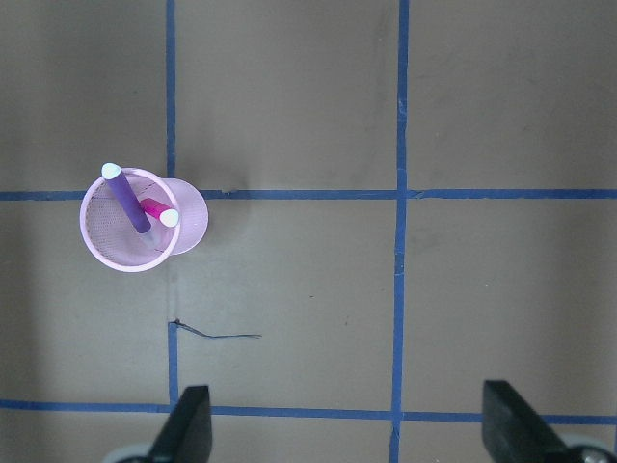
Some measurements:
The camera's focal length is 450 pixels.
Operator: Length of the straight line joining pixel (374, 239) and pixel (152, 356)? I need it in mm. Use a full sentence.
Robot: The direct distance between pixel (374, 239) and pixel (152, 356) works out to 277 millimetres.
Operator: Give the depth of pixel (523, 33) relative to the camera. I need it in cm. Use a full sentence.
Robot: In this image, the depth of pixel (523, 33) is roughly 45.2 centimetres.
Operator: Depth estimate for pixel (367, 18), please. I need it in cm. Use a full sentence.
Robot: In camera coordinates, pixel (367, 18) has a depth of 46.0 centimetres.
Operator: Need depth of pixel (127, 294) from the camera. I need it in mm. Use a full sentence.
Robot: The depth of pixel (127, 294) is 496 millimetres.
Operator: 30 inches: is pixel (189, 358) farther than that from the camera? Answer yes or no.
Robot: No
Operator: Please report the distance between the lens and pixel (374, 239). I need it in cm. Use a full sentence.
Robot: Relative to the camera, pixel (374, 239) sits at a depth of 47.6 centimetres.
